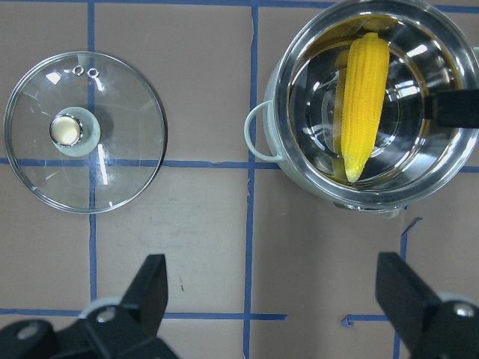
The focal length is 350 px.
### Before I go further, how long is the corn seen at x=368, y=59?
18.5 centimeters

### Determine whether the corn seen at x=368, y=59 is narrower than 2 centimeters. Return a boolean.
false

